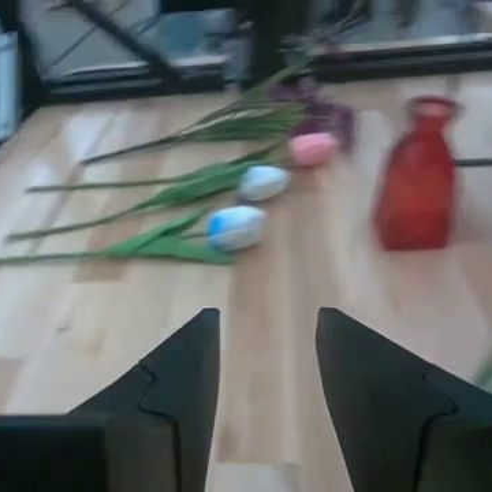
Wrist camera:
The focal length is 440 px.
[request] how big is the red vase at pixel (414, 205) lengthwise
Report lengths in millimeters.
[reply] Approximately 114 millimeters.
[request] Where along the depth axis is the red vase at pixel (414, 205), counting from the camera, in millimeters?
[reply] About 335 millimeters.
